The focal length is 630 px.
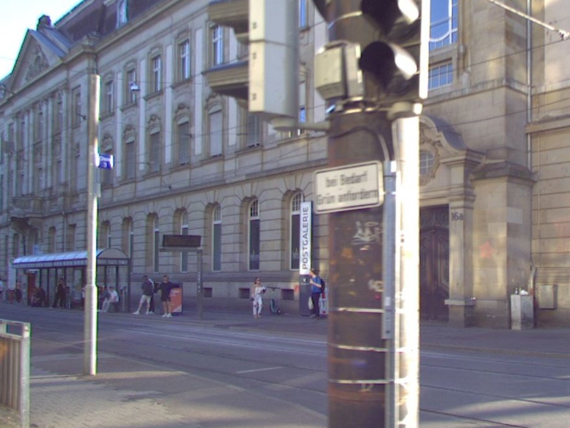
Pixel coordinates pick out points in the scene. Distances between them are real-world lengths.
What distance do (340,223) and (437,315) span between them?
6.83 meters

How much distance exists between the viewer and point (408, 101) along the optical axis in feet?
10.2

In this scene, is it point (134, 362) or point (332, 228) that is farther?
point (332, 228)

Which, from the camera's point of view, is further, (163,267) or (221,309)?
(163,267)

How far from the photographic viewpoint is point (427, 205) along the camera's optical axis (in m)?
20.8

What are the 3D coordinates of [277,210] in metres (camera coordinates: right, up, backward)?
(-0.27, 0.14, -29.05)

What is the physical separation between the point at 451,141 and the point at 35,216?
39127mm

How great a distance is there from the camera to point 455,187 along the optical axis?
19.6 meters

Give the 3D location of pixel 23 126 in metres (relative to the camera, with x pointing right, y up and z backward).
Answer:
(-21.60, 6.94, -57.21)

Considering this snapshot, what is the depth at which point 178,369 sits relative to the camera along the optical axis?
11897 mm

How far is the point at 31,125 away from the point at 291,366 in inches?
1905

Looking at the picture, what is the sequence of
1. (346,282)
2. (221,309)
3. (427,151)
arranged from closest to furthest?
(427,151) < (346,282) < (221,309)

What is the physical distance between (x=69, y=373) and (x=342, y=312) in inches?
593

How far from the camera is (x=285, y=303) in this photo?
92.1 feet

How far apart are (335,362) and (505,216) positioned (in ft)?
28.9

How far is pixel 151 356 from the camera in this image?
14.4m

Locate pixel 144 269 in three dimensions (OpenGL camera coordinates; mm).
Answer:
(-8344, -3307, -39338)

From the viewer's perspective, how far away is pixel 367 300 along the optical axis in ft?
75.6

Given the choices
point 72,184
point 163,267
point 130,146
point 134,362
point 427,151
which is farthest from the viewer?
point 72,184

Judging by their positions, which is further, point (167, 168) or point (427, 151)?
point (167, 168)

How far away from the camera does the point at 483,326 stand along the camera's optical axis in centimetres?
1881

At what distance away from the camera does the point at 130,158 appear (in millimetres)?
42339

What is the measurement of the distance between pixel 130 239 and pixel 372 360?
31.6 meters
